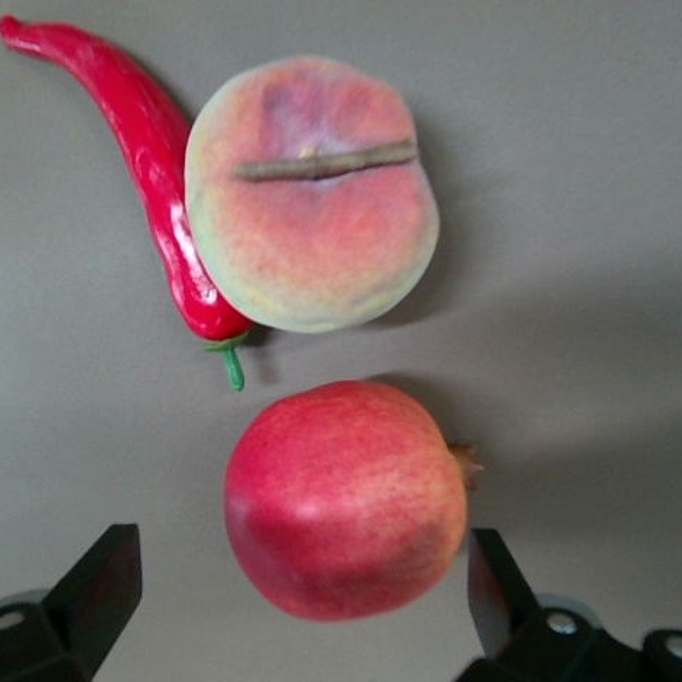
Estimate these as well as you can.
### Is the peach located at column 315, row 213 less than 20 cm from where the fingers end?
[A] No
[B] Yes
B

### does the gripper need to shift right to line up with the chili pepper
[A] No
[B] Yes
A

### Forward gap along the tool axis between gripper tips and the chili pepper?
[A] 19 cm
[B] 10 cm
[C] 6 cm
[D] 3 cm
C

